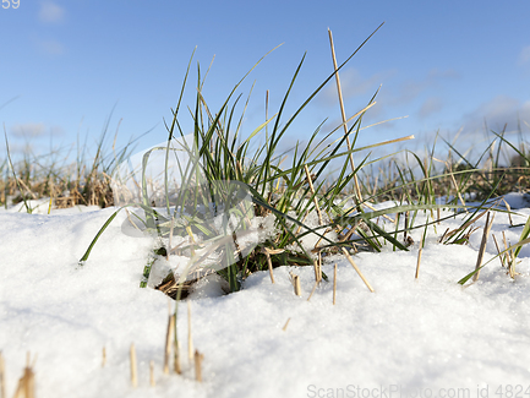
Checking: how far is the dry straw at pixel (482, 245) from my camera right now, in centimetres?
~35 cm

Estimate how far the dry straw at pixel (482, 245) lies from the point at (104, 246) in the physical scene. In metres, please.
~0.33 m

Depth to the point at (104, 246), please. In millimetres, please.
~396 mm

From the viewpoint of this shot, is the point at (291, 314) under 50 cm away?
yes

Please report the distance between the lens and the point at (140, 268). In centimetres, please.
~38 cm

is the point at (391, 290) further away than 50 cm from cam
no

